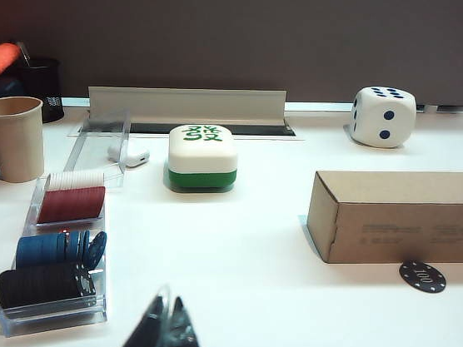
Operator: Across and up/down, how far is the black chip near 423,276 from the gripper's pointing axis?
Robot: right by 20.7 cm, then down by 17.9 cm
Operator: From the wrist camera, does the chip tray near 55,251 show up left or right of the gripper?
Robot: left
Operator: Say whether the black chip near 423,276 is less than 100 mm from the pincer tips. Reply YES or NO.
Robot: NO
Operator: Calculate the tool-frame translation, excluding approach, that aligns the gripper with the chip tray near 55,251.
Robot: left by 11.2 cm, then down by 13.4 cm
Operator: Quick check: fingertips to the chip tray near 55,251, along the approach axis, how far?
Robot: ~16.8 cm
